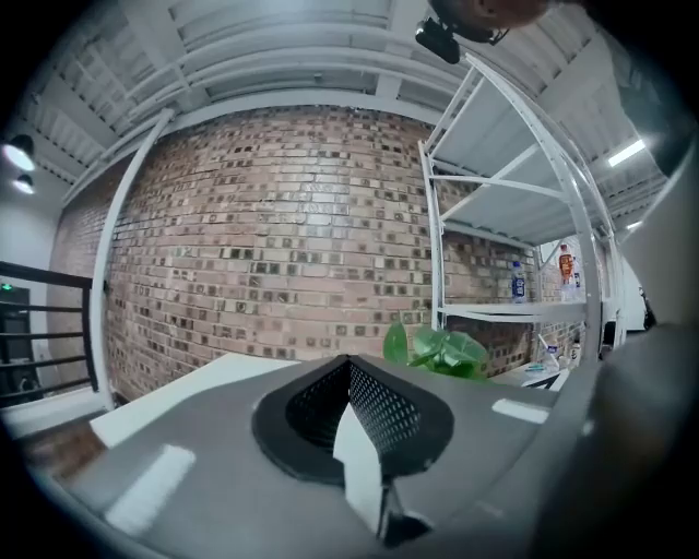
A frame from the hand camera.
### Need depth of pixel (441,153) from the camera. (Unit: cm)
73.1 cm.

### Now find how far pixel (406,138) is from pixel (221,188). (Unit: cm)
116.4 cm.

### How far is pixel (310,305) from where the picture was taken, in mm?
669 mm.

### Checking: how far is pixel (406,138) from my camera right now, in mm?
853 mm.

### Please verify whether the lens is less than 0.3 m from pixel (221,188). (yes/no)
No.

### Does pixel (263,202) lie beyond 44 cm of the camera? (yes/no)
Yes.

